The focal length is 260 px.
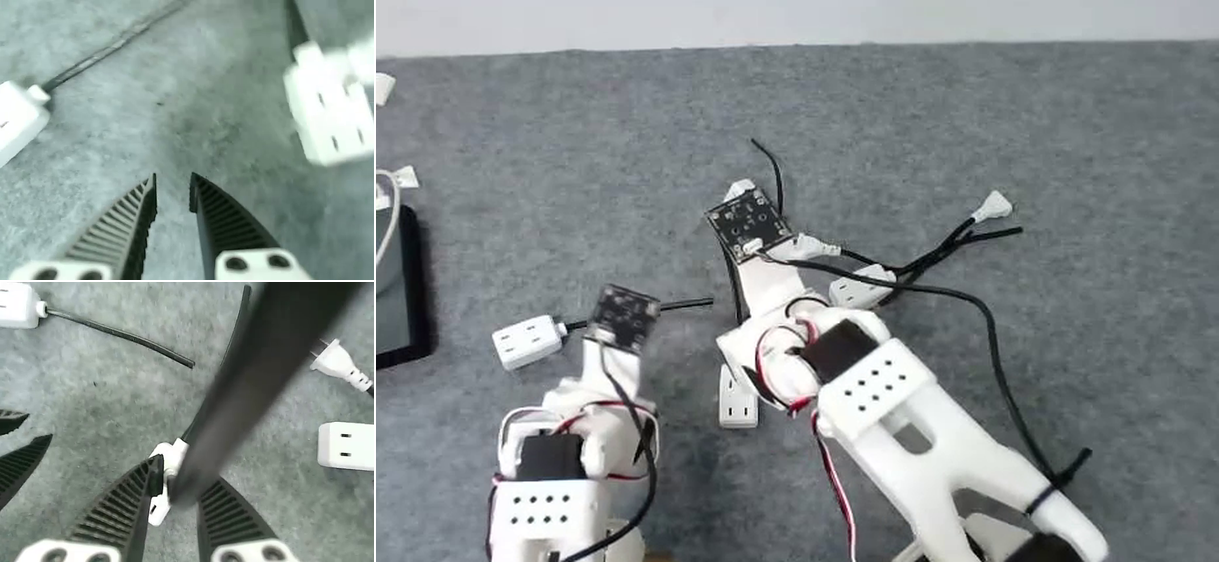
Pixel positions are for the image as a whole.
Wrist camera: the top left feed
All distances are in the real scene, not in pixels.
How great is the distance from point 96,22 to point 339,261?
0.631ft

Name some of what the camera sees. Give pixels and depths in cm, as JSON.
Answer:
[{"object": "white outlet socket", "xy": [16, 122], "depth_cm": 14.2}]

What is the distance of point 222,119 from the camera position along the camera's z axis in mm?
150

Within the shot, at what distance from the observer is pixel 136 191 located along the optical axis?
11.0 cm

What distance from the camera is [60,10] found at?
0.162 meters

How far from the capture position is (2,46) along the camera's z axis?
0.166 meters

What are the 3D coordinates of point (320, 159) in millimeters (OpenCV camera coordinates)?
(63, 9, 125)

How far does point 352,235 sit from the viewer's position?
0.140m

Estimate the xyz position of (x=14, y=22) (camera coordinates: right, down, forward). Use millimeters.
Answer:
(-108, -74, 166)

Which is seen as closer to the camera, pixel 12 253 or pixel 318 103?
pixel 318 103

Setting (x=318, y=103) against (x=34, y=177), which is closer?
(x=318, y=103)

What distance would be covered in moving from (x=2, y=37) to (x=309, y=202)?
0.685ft

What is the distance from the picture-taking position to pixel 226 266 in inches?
2.90

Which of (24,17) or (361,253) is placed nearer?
(361,253)

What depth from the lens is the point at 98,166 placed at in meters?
0.157

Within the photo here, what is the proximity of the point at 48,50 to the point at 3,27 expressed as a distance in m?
0.035

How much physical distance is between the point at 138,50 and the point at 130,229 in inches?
4.19

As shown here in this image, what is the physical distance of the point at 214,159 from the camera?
149 millimetres
